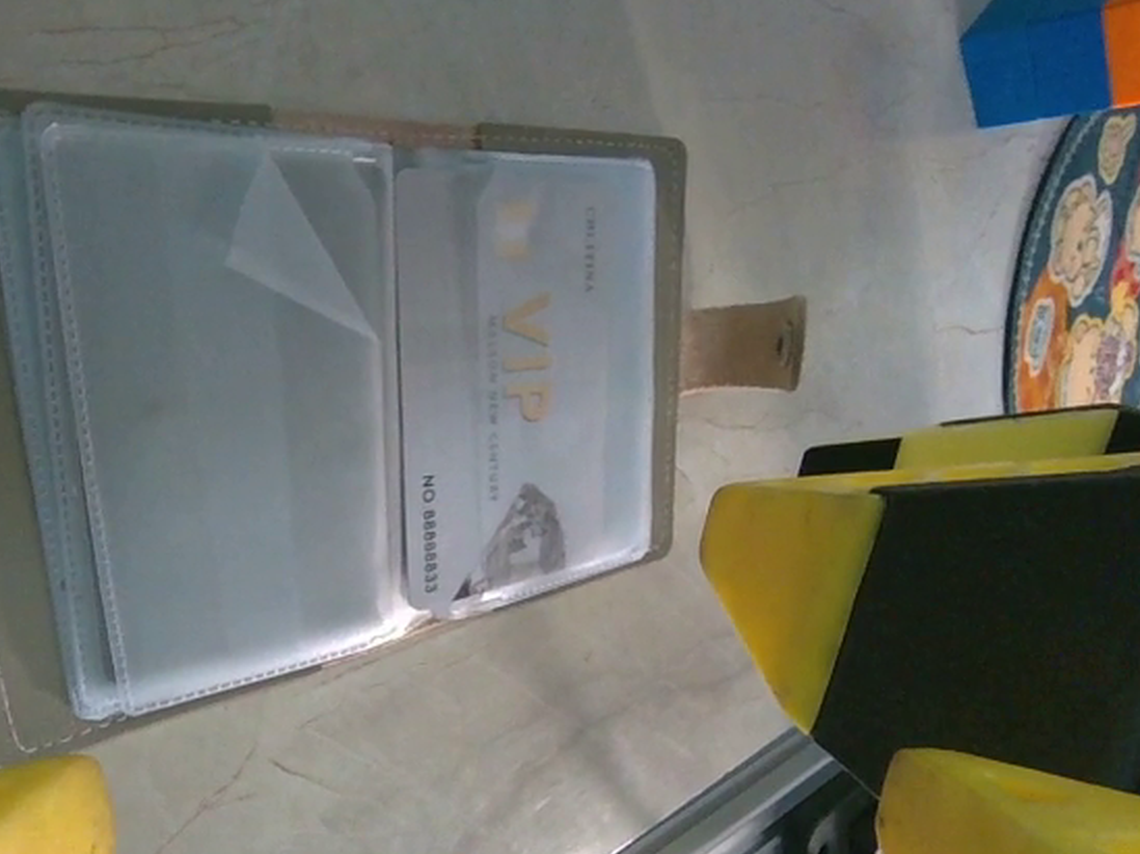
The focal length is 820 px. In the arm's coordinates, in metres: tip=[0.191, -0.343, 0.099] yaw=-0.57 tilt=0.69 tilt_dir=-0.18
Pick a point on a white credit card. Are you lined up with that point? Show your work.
White credit card: at (524, 252)
Going straight down, the gripper lands at: (251, 620)
Gap right in the image ≈ 0.060 m
Gap up in the image ≈ 0.066 m
Image right, in the arm's axes = (cos(yaw), sin(yaw)) = (cos(-0.57), sin(-0.57)) = (0.842, -0.540)
Image up, in the arm's axes = (-sin(yaw), cos(yaw)) = (0.540, 0.842)
Move = gap right × image right + gap up × image up = 0.060 × (0.842, -0.540) + 0.066 × (0.540, 0.842) = (0.086, 0.023) m
Goal = tip + move = (0.191, -0.343) + (0.086, 0.023) = (0.277, -0.320) m
Length of the move = √(0.086² + 0.023²) = 0.089 m
Lined up (within 0.02 m)? 0.089 ≥ 0.02, so no
